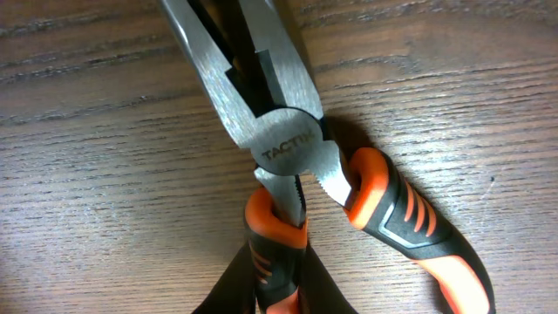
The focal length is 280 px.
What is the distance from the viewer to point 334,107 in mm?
72

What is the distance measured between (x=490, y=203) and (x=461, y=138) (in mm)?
27

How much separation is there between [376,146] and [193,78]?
0.051 metres

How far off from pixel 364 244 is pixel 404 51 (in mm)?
61

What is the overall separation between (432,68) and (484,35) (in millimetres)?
12

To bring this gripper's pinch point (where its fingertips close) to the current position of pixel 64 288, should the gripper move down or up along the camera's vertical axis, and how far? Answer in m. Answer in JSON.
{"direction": "down", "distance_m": 0.017}

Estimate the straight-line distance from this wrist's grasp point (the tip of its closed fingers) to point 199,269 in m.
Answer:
0.030

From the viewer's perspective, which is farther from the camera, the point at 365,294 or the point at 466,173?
the point at 365,294

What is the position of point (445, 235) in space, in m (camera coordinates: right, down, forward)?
(0.049, 0.023, 0.081)

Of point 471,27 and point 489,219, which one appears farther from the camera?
point 489,219

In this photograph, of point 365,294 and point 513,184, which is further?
point 365,294

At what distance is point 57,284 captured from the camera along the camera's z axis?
0.359ft

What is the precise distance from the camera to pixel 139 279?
0.106 meters

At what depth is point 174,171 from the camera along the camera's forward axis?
0.082 meters

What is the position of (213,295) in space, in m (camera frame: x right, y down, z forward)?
(-0.014, 0.031, 0.062)

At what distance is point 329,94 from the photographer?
0.070 metres

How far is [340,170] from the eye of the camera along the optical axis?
0.071 metres

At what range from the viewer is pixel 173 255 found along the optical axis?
0.099 meters

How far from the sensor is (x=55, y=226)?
0.094m

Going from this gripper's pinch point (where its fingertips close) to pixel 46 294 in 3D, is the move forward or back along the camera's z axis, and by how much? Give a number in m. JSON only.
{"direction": "forward", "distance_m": 0.018}

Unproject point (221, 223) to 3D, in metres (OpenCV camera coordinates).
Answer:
(-0.018, 0.022, 0.091)

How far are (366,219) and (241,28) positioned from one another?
5.7 cm

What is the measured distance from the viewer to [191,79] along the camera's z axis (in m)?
0.069

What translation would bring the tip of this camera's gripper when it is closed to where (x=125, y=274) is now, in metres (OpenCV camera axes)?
(-0.056, 0.009, 0.010)
